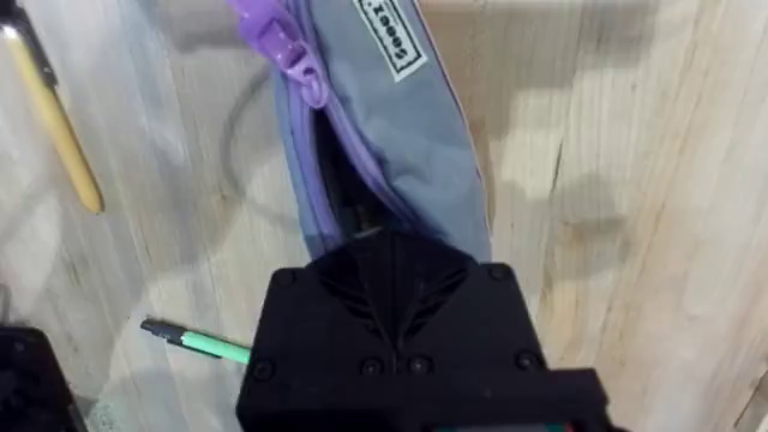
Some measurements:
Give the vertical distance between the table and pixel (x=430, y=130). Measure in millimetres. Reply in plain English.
Measured up from the table, pixel (x=430, y=130) is at 81 millimetres.
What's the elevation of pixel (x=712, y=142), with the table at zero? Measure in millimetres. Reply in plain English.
Measured up from the table, pixel (x=712, y=142) is at 0 millimetres.
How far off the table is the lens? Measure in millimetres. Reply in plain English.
The camera is 256 millimetres above the table.
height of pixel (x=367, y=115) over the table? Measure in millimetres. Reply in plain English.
Pixel (x=367, y=115) is 89 millimetres above the table.
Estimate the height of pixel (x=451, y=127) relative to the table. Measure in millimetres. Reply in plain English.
Relative to the table, the height of pixel (x=451, y=127) is 76 millimetres.
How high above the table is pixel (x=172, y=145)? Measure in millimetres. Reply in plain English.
Relative to the table, the height of pixel (x=172, y=145) is 0 millimetres.
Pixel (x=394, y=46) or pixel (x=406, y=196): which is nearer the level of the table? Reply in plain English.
The one that's lower is pixel (x=394, y=46).
